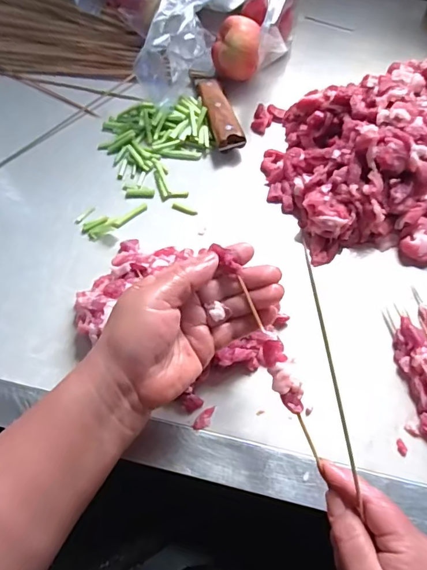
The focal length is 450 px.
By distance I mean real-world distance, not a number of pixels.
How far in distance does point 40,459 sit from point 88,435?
0.103 feet

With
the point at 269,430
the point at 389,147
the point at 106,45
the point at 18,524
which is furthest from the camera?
the point at 106,45

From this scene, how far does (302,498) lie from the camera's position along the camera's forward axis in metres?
0.357

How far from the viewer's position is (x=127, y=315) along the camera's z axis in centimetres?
30.1

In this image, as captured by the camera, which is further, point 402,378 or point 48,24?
point 48,24

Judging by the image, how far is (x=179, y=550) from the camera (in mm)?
405

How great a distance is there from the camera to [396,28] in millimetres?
631

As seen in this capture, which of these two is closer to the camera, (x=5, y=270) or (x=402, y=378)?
(x=402, y=378)

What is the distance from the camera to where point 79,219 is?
1.571 feet

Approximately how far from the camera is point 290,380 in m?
0.324

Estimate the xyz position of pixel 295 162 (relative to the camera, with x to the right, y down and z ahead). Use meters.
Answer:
(0.088, -0.131, 0.486)

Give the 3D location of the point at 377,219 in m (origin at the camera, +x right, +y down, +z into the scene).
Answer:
(0.160, -0.064, 0.441)

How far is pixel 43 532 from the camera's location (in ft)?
0.919

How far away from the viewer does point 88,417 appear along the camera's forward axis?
0.957ft

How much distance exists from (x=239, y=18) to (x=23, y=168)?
0.304 m

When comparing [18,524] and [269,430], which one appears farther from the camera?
[269,430]

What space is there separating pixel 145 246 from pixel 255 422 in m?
0.202

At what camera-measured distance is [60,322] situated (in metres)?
0.430

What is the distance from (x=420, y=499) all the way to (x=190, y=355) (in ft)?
0.714

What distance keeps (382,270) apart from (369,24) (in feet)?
1.277

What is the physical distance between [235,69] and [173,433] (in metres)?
0.424

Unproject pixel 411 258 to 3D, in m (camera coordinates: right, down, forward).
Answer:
(0.197, -0.026, 0.450)

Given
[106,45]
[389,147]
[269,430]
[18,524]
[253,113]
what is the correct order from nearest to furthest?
[18,524], [269,430], [389,147], [253,113], [106,45]
